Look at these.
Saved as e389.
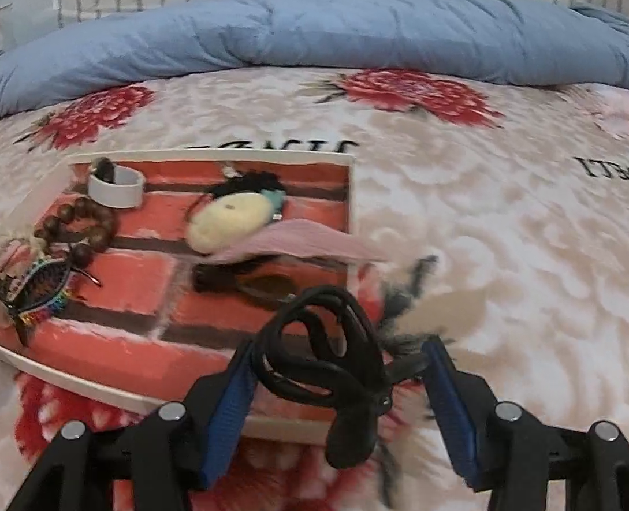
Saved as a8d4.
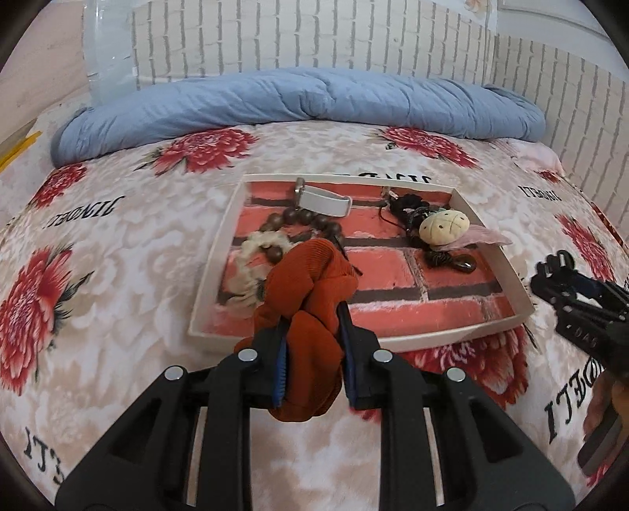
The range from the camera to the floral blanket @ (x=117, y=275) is 22.1 cm.
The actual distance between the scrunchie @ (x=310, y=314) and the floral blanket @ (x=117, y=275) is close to 26.7 cm.
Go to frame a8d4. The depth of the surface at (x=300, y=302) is 9.9 cm.
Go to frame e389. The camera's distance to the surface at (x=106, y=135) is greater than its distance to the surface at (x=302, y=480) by 29.0 cm.
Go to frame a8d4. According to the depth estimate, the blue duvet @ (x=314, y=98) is 57.6 cm from the camera.
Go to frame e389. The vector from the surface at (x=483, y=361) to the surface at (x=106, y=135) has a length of 54.4 cm.
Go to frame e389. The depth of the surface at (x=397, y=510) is 14.1 cm.
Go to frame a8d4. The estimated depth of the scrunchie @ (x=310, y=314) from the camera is 9.5 cm.
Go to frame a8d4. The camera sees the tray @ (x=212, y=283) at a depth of 20.5 cm.
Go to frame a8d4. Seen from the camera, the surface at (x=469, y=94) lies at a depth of 62.6 cm.
